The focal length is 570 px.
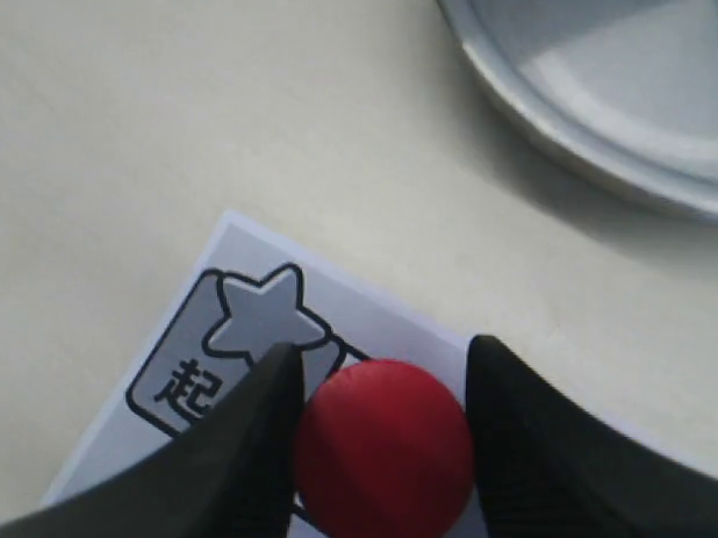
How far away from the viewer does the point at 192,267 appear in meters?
0.182

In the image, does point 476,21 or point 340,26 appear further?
point 340,26

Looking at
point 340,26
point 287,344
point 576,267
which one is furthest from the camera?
point 340,26

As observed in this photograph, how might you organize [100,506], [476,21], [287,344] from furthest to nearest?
1. [476,21]
2. [287,344]
3. [100,506]

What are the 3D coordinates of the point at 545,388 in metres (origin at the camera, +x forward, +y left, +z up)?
(0.093, -0.030, -0.019)

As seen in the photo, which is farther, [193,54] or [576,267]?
[193,54]

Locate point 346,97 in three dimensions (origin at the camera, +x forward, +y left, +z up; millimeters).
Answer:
(188, 4, 57)

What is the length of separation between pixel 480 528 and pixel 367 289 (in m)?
0.072

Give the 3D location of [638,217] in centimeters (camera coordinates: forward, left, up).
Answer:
(16.8, -8.2, 1.5)

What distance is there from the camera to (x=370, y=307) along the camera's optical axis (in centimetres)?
17.3

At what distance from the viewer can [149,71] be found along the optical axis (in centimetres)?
19.8

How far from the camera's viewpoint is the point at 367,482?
0.104m

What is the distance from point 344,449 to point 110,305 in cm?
11.0

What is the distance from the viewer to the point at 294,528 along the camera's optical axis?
16.4 centimetres

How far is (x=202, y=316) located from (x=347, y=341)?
46 mm

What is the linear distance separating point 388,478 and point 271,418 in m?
0.028

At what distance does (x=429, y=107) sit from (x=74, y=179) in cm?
12.0

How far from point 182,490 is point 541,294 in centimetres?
12.7

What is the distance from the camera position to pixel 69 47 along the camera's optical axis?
0.204 metres

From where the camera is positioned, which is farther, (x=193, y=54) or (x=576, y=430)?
(x=193, y=54)

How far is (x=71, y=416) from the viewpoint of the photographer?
6.95 inches

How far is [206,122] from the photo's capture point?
192 millimetres

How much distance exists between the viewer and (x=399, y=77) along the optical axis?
187 millimetres
